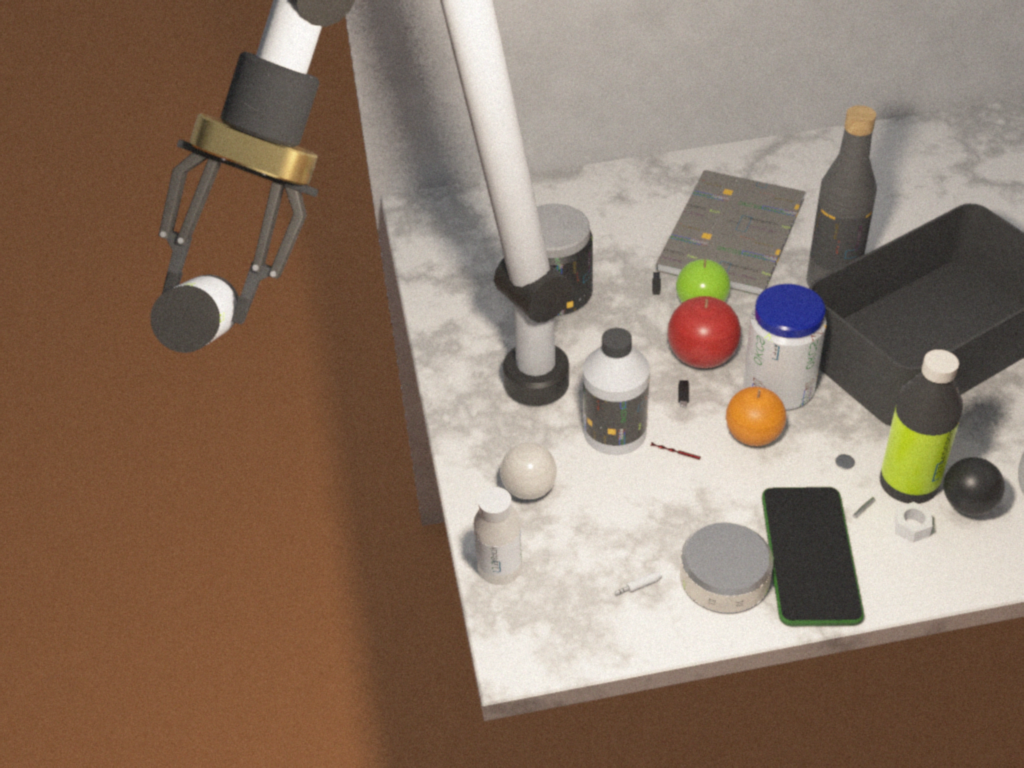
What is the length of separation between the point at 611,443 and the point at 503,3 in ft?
1.769

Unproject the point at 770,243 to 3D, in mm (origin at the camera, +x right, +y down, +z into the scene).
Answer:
(306, -166, 1574)

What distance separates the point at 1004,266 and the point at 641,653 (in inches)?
25.47

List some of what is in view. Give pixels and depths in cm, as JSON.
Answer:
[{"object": "can", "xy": [726, 567], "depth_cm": 122.7}, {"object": "bin", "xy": [926, 307], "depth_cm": 150.1}]

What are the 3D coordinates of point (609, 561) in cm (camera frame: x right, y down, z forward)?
(9.4, 17.1, 128.0)

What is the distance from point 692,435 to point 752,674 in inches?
27.76

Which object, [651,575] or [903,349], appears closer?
[651,575]

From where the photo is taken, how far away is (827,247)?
1.476 meters

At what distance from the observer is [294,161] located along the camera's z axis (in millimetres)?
1052

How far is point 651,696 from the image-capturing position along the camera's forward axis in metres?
1.943

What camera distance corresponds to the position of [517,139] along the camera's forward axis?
3.873 feet

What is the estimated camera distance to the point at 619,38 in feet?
5.231

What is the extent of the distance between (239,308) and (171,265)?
6.5cm

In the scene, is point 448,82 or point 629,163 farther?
point 629,163

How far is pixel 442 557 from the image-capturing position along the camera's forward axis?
7.001ft

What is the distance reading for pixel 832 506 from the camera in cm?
130.5

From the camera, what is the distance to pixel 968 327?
4.843ft

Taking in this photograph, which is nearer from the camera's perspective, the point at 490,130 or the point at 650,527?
the point at 490,130
